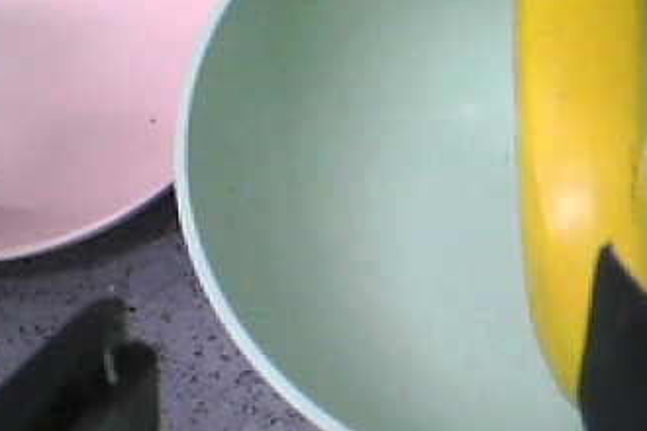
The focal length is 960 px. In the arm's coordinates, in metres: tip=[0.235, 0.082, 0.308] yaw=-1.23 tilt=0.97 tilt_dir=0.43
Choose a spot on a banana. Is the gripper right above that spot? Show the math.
Banana: at (581, 81)
Going straight down, the gripper lands: below the picture
Offset right in the picture ≈ 0.048 m
Offset up in the picture ≈ 0.122 m
Picture right, in the arm's axes = (cos(yaw), sin(yaw)) = (cos(-1.23), sin(-1.23)) = (0.334, -0.942)
Picture up, in the arm's axes = (-sin(yaw), cos(yaw)) = (0.942, 0.334)
Move = offset right × picture right + offset up × picture up = 0.048 × (0.334, -0.942) + 0.122 × (0.942, 0.334) = (0.131, -0.004) m
Target = tip + move = (0.235, 0.082) + (0.131, -0.004) = (0.366, 0.078) m
Length of the move = √(0.131² + (-0.004)²) = 0.131 m
Lined up (within 0.02 m)? 0.131 ≥ 0.02, so no
